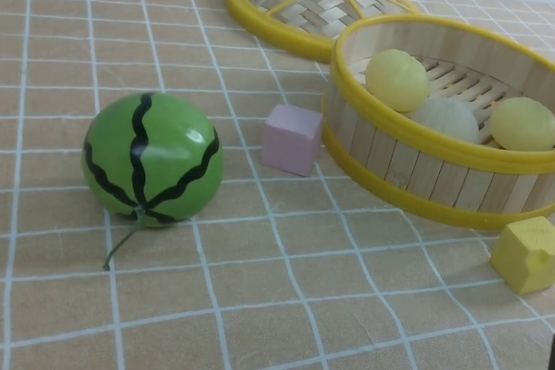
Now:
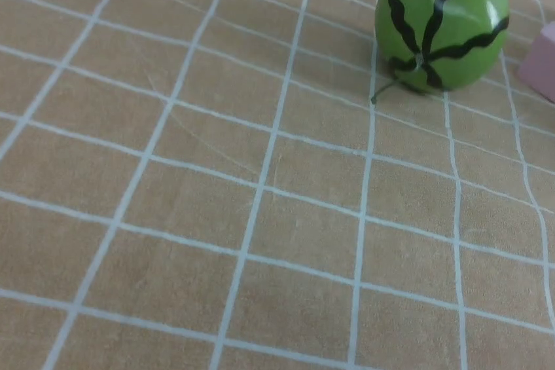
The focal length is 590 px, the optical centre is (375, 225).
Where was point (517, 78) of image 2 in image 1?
[264, 165]
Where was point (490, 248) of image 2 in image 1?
[265, 368]
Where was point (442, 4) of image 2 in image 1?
[140, 154]
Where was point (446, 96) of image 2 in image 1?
[193, 218]
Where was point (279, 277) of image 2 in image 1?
out of view
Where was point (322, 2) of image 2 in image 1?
[37, 168]
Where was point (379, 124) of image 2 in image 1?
[122, 285]
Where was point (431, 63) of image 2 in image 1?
[154, 209]
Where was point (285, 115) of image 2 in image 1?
[15, 322]
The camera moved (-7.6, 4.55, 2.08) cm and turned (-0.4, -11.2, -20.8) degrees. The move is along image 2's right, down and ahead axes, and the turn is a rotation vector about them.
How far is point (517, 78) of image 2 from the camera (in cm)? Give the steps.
Match in image 1: (264, 165)
Lens distortion: small
Without the rotation = (264, 165) rotated by (0.4, 11.2, 20.8) degrees = (407, 147)
Disparity in x = 407 - 517 = -110 px
Pixels from centre = 407 - 375 = 32 px
Depth = (focal length * move right - pixels from centre * move ahead) / disparity = (590 * (-7.6) - 32 * 2.08) / (-110) = (-4484 - 66.56) / (-110) = -4550.56 / (-110) = 41.4 cm
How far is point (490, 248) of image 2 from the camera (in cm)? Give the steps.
Match in image 1: (265, 368)
Lens distortion: small
Without the rotation = (265, 368) rotated by (0.4, 11.2, 20.8) degrees = (338, 334)
Disparity in x = 338 - 490 = -152 px
Pixels from centre = 338 - 375 = -37 px
Depth = (focal length * move right - pixels from centre * move ahead) / disparity = (590 * (-7.6) - (-37) * 2.08) / (-152) = (-4484 - (-76.96)) / (-152) = -4407.04 / (-152) = 29.0 cm
